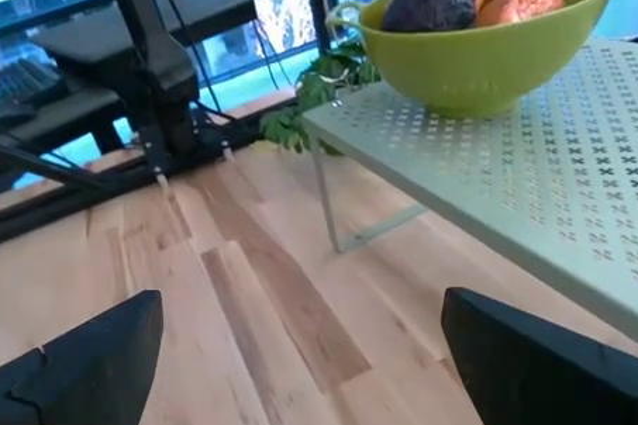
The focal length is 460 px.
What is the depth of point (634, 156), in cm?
23.8
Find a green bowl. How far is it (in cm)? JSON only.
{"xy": [464, 71], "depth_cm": 25.7}
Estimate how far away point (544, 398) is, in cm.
7.4
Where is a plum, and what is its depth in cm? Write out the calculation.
Position in the image: (433, 2)
Edge pixels: (392, 2), (473, 2)
Size in pixels = 473 - 392 = 81 px
Physical size ≈ 4.5 cm
Depth = focal length · physical size / size in pixels = 460 · 4.5 / 81 = 25.6 cm
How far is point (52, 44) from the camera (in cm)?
109.6
